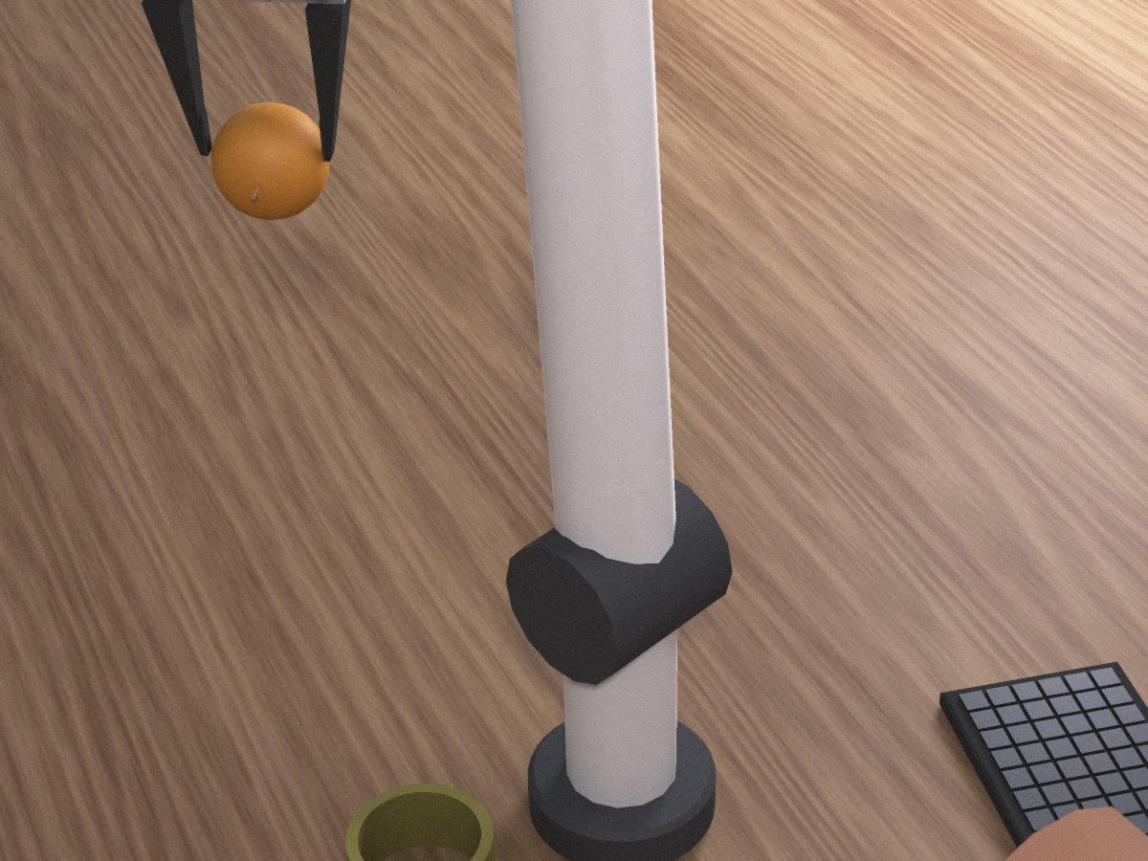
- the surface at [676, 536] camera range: 4.1 feet
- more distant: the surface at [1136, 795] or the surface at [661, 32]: the surface at [661, 32]
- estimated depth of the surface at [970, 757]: 4.6 feet
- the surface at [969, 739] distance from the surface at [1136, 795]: 0.4 feet
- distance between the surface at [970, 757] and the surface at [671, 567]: 1.0 feet
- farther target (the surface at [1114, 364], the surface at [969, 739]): the surface at [1114, 364]
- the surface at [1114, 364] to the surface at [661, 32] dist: 2.5 feet
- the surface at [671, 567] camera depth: 4.1 feet
